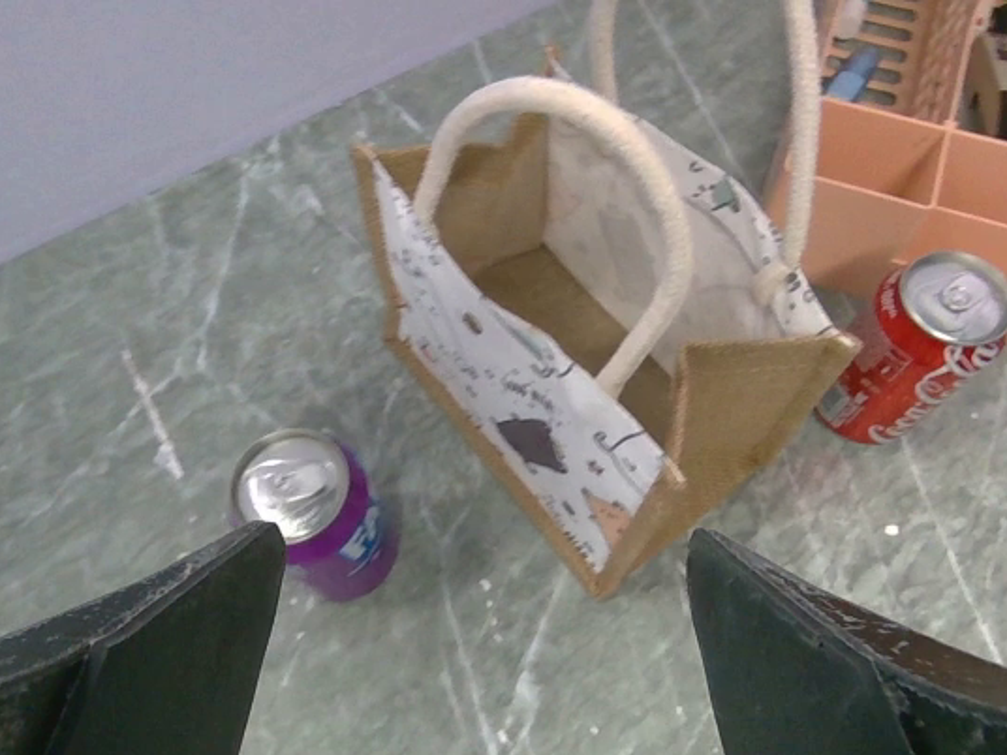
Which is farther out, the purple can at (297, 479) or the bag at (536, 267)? In this photo, of the purple can at (297, 479) and the bag at (536, 267), the more distant one is the bag.
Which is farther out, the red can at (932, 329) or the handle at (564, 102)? In this photo, of the red can at (932, 329) and the handle at (564, 102), the more distant one is the red can.
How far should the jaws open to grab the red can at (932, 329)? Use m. Width-wise, the red can at (932, 329) comes in at 0.058m.
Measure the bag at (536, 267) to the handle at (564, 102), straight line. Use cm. The Euclidean distance from the bag at (536, 267) to the handle at (564, 102) measures 27.4cm.
